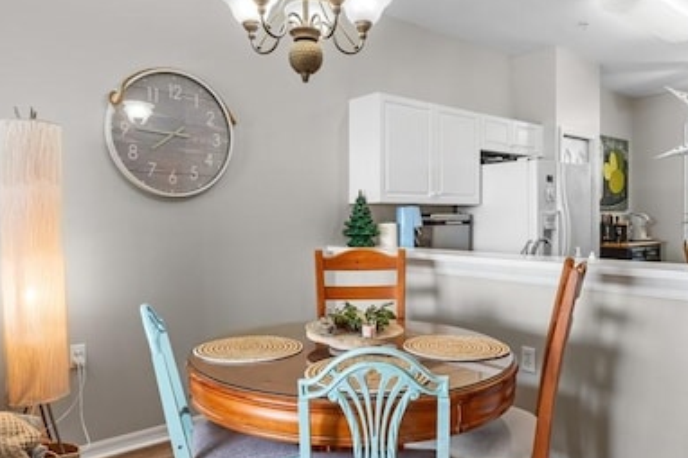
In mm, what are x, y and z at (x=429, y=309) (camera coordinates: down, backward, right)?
(453, -3064, 487)

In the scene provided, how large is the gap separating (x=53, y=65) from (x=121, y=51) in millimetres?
348

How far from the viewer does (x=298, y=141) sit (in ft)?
11.7

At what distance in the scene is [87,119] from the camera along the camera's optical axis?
110 inches

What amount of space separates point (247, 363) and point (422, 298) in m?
1.51

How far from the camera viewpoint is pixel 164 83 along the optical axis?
3.00m

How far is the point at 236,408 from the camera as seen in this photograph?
5.22 ft

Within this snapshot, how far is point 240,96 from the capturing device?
331 cm

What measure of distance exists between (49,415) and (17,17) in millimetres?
1878

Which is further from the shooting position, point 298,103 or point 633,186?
point 633,186

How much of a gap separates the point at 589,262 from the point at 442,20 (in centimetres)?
273

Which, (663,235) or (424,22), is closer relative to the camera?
(424,22)

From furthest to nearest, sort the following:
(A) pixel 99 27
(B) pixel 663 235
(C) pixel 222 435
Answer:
(B) pixel 663 235
(A) pixel 99 27
(C) pixel 222 435

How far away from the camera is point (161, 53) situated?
3.02m

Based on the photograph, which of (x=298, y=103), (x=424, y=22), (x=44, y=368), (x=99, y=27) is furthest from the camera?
(x=424, y=22)

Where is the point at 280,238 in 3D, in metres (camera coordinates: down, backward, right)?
(0.06, -3.50, -0.41)

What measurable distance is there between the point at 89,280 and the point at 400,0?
274 centimetres

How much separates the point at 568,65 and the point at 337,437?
4.50 meters

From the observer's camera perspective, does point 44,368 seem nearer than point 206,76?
Yes

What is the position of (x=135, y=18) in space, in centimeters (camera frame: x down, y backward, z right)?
(-112, -293, -111)

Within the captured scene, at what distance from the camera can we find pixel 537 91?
491cm

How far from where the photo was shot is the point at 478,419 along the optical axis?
5.17 ft

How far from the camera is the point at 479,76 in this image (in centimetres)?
478
